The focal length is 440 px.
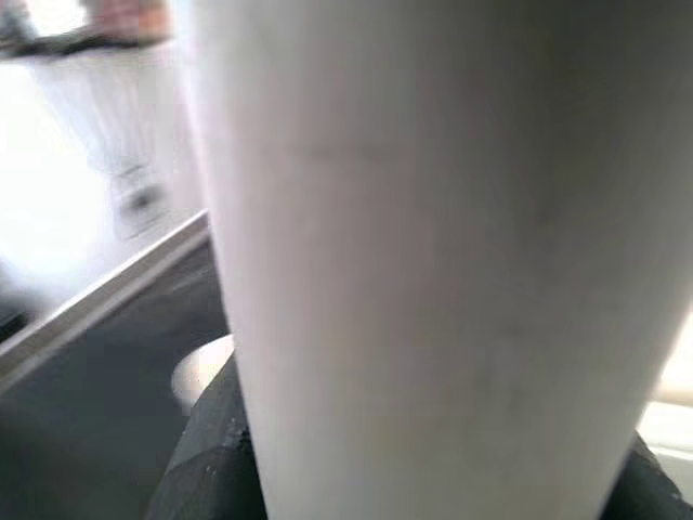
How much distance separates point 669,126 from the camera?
0.05m

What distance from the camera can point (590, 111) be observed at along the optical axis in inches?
1.84

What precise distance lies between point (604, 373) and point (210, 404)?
0.06 metres

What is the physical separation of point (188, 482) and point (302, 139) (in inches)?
1.90

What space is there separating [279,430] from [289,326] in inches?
0.67

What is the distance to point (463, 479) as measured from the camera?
6.2 centimetres

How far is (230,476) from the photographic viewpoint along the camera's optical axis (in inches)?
2.38

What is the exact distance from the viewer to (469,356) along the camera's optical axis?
0.06m

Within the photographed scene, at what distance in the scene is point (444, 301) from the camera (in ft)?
0.17

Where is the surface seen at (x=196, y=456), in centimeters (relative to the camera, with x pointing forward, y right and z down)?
(6.3, -2.1, 2.9)

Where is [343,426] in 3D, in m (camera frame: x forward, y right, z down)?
(0.061, 0.000, 0.024)

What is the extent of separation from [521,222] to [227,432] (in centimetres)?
5.1

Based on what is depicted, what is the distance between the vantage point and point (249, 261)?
60mm

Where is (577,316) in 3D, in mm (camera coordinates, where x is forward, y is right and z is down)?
(53, 28, 8)

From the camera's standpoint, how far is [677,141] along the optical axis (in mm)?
49

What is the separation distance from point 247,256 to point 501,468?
0.05 m

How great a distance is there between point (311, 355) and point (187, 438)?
0.088 ft

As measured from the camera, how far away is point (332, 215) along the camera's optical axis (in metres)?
0.05
